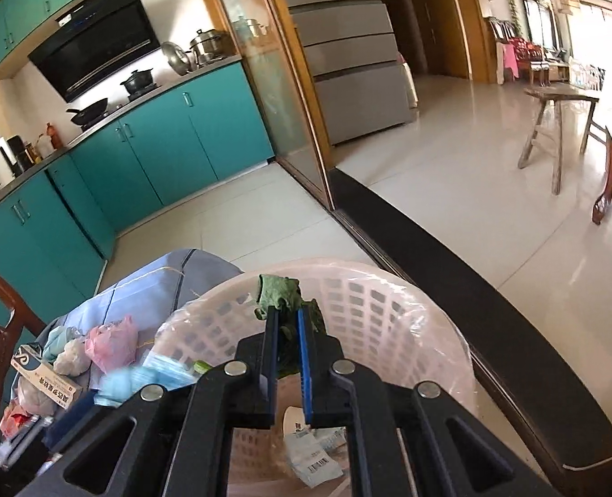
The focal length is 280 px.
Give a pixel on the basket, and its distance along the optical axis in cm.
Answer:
(383, 277), 23.9 cm

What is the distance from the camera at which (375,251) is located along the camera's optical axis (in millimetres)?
932

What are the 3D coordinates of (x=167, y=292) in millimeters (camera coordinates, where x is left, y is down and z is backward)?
(207, 67, -373)

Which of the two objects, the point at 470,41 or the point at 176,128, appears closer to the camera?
the point at 176,128

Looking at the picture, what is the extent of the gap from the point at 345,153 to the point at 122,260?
151.9cm

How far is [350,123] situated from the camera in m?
1.696

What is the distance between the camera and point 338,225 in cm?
111.8

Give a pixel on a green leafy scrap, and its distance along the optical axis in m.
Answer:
(280, 290), 0.120 m

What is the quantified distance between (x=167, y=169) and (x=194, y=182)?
0.659ft

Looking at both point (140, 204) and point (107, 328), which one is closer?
point (107, 328)

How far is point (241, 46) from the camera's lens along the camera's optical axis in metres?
1.298

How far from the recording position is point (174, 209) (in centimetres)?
169.1

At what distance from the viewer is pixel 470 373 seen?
0.148 meters

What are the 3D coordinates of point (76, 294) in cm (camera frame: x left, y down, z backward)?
(109.9, 23.0, -97.4)

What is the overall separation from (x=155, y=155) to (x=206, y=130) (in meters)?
0.364

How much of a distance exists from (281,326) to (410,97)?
2.393 meters

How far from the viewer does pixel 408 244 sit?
0.910 metres

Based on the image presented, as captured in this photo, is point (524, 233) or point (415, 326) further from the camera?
point (524, 233)

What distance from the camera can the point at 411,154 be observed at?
57.27 inches
